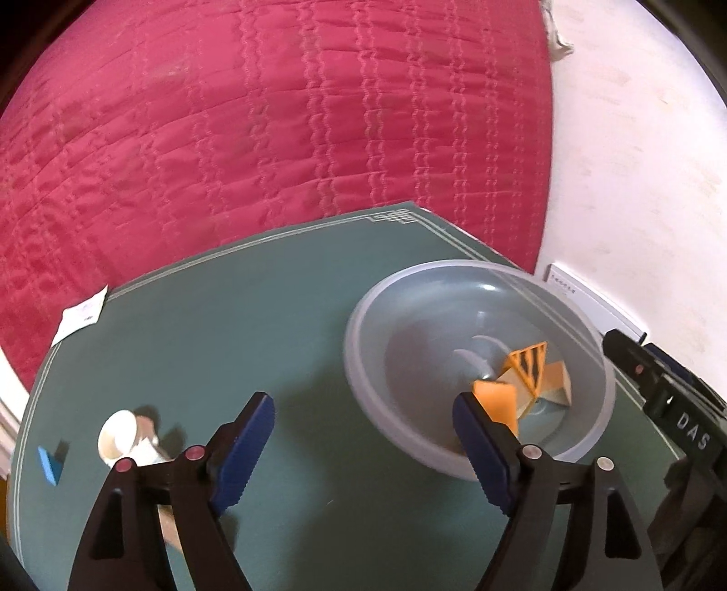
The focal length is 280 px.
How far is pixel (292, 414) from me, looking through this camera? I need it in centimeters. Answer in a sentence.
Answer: Looking through the camera, pixel (292, 414) is about 19.3 centimeters away.
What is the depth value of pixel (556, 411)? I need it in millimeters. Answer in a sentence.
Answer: Looking through the camera, pixel (556, 411) is about 170 millimeters away.
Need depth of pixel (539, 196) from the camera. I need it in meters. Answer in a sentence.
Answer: Looking through the camera, pixel (539, 196) is about 0.633 meters away.
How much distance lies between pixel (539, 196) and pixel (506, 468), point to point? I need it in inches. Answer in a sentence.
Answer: The real-world distance between pixel (539, 196) and pixel (506, 468) is approximately 32.9 inches.
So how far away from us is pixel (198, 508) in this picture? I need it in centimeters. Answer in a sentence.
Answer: From the viewpoint of this photo, pixel (198, 508) is 4.7 centimeters away.
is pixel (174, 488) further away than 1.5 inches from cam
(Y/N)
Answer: Y
